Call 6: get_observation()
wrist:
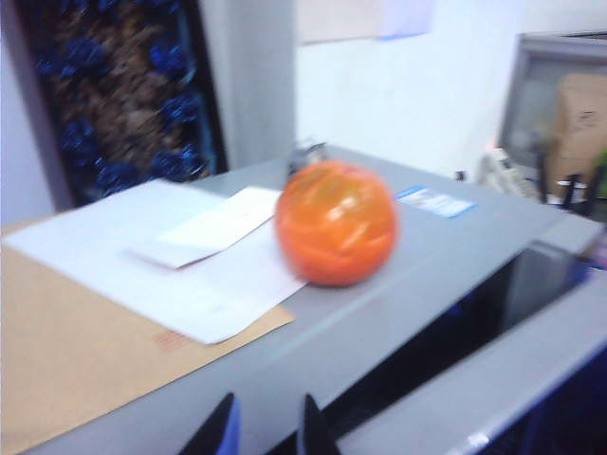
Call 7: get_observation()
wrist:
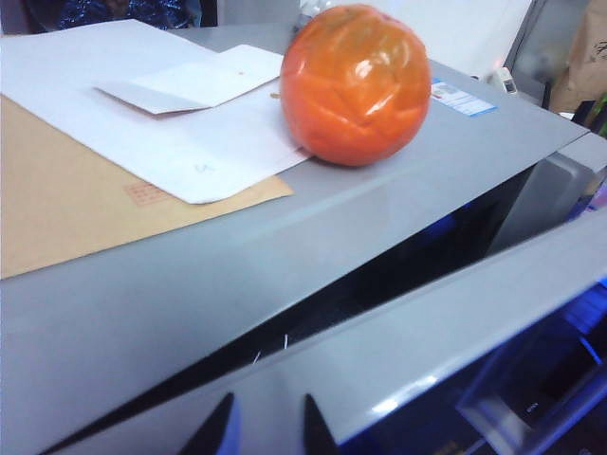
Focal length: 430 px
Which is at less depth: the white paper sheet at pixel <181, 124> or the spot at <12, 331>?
the spot at <12, 331>

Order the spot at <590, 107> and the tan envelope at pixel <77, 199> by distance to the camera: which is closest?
the tan envelope at pixel <77, 199>

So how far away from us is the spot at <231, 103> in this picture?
around 10.3 in

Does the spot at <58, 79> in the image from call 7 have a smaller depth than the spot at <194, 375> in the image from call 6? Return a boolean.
false

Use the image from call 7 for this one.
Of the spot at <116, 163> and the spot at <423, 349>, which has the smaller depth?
the spot at <423, 349>

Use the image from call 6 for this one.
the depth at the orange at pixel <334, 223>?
around 9.0 in

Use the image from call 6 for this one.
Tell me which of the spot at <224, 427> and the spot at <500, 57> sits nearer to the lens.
the spot at <224, 427>

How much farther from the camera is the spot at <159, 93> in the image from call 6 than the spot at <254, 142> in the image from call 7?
12.9 in

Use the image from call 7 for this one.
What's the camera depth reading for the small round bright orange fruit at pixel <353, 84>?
around 7.3 in

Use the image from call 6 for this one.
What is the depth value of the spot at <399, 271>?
around 11.2 in

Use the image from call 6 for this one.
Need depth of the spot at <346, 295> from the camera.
around 10.2 in

